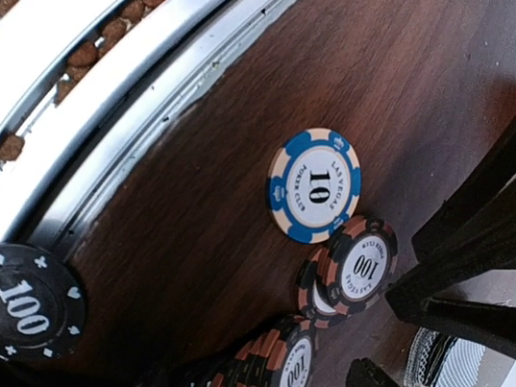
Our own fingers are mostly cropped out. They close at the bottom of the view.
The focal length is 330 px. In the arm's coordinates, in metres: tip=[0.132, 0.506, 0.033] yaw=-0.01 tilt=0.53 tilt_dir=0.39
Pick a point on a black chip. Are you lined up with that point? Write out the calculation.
Black chip: at (23, 303)
Where the gripper would land: (258, 379)
Error right in the picture ~ -0.063 m
Error up in the picture ~ 0.032 m
Picture right, in the arm's axes = (cos(yaw), sin(yaw)) = (cos(-0.01), sin(-0.01)) = (1.000, -0.010)
Picture up, in the arm's axes = (-sin(yaw), cos(yaw)) = (0.010, 1.000)
Move = error right * picture right + error up * picture up = -0.063 * (1.000, -0.010) + 0.032 * (0.010, 1.000) = (-0.063, 0.033) m
New position = tip + move = (0.132, 0.506) + (-0.063, 0.033) = (0.069, 0.539) m
Distance to move = sqrt((-0.063)**2 + 0.033**2) = 0.071 m
Lined up (within 0.02 m)? 0.071 >= 0.02, so no
